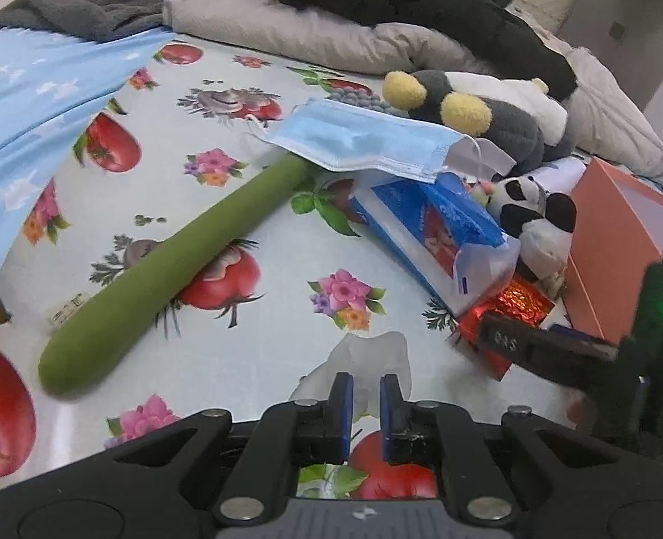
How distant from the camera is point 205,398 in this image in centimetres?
23.0

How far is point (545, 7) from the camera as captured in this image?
1.56m

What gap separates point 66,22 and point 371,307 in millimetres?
699

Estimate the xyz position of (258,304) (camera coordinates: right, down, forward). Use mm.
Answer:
(-50, 24, 287)

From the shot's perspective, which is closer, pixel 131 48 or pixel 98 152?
pixel 98 152

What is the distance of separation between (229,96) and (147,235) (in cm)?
25.0

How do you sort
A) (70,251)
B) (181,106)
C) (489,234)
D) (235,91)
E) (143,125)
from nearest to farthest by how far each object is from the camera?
(70,251), (489,234), (143,125), (181,106), (235,91)

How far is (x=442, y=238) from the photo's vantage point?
32.3 cm

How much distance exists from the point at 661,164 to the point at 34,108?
1206 mm

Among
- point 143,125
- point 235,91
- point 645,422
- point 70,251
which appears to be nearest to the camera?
point 645,422

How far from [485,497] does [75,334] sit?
224 mm

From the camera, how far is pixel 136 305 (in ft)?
0.77

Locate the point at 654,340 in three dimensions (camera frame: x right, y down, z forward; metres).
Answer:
(0.160, 0.034, 0.160)

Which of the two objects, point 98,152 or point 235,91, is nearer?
point 98,152

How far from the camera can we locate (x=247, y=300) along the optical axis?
0.29 m

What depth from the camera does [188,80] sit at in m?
0.47

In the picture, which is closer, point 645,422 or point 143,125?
point 645,422

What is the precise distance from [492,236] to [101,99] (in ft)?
1.41

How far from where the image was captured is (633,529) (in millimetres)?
41

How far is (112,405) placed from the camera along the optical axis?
0.21 metres

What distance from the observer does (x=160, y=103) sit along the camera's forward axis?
419 mm

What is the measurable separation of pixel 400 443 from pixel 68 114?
0.46 m

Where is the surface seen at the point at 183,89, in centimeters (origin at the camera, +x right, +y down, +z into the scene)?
(-18.3, -21.8, 45.5)
